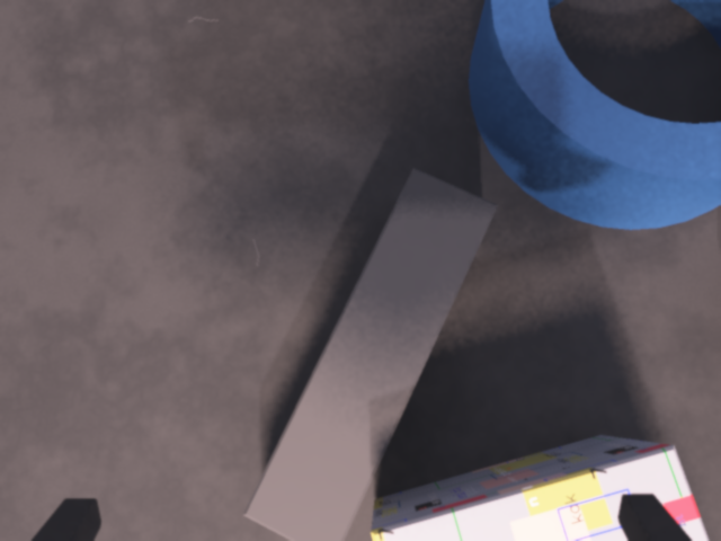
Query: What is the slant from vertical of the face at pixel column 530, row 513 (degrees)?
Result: 90
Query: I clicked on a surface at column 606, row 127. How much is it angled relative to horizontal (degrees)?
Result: 0
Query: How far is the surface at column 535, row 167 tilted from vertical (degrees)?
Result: 0
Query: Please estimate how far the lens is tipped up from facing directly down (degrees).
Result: 12
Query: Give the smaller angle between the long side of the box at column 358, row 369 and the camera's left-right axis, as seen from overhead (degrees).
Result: 64
